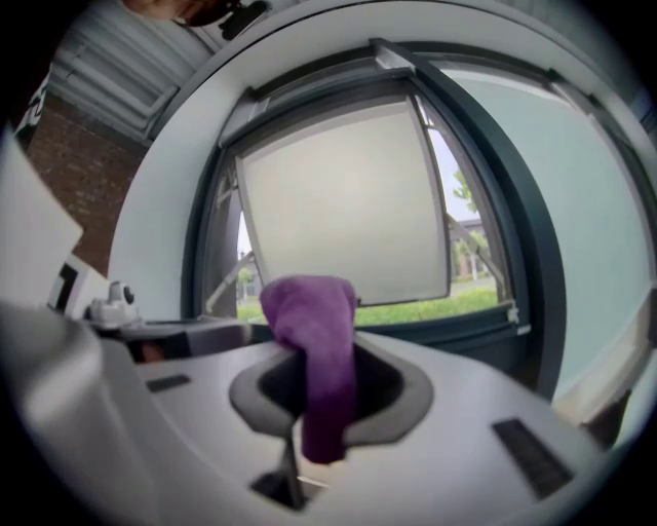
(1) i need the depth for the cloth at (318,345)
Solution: About 8.0 cm
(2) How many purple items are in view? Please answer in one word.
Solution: One
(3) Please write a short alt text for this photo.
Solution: Gripper holding fabric before a tilted window
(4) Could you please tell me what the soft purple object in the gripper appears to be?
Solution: A piece of cloth
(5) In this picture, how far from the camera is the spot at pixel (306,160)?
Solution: About 52.0 cm
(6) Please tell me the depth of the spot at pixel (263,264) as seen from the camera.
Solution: About 64.9 cm
